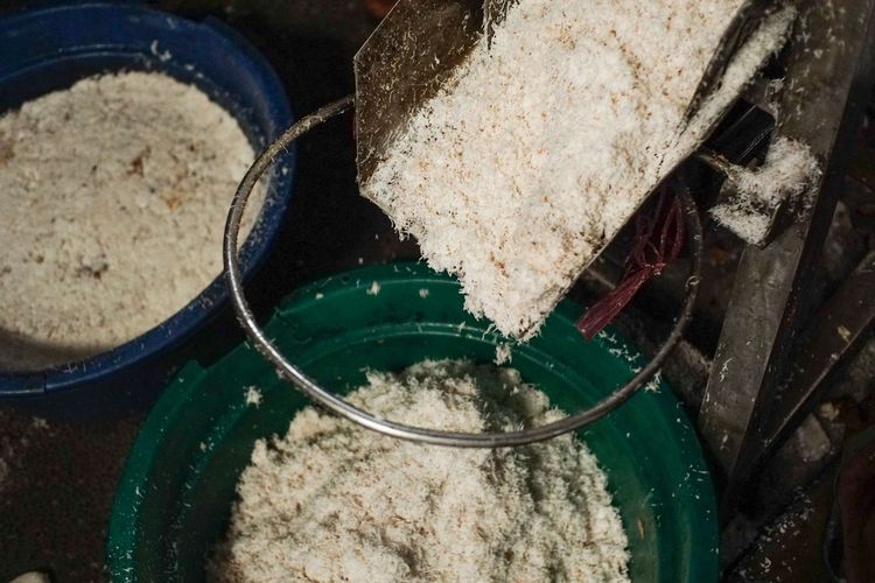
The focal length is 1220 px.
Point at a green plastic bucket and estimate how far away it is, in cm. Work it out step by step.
Position in the image: (401, 338)
Edges: (140, 432), (686, 422)
Apparent size = √((686 − 140)² + (432 − 422)²) = 546 px
True size ≈ 45.0 cm
Distance from the camera = focal length × true size ÷ apparent size = 1220 × 45.0 ÷ 546 = 100.5 cm
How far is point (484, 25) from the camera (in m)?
0.859
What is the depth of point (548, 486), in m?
1.001
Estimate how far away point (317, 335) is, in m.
1.048
